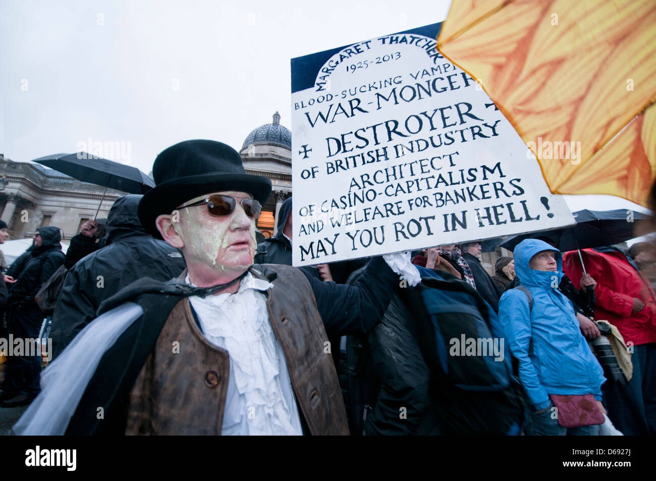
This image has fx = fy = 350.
How long is the dark sunglasses, as best you can tell? (Unit: millimeters)
=> 188 mm
What's the distance to the black umbrella at pixel [588, 229] from the camera position? (Unit: millimeters)
=> 2092 mm
In the real world, how wide is the tombstone-shaped placard? (Unit: millimeters)
=> 781 mm
What's the distance to the tombstone-shaped placard from the camera position? (Unit: millimeters)
=> 915 mm
i need the depth for the black bowler hat
(Unit: millimeters)
=> 763 mm
